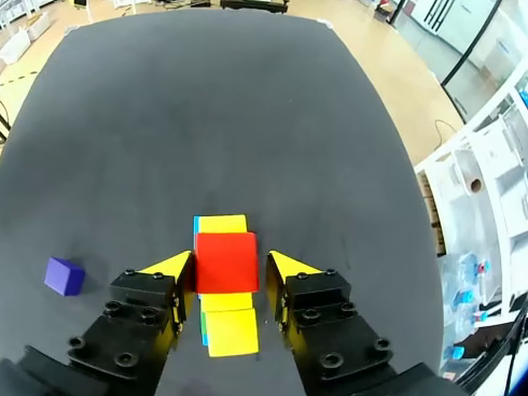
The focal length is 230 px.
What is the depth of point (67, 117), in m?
0.260
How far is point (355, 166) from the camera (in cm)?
28.1
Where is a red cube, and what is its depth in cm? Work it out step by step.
Location: (225, 255)
Endpoints: (196, 264), (257, 262)
Apparent size = √((257 - 196)² + (264 - 262)²) = 61 px
True size ≈ 3.1 cm
Distance from the camera = focal length × true size / apparent size = 230 × 3.1 / 61 = 11.7 cm
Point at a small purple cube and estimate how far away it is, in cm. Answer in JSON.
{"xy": [65, 277], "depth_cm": 15.0}
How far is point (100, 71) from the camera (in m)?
0.308
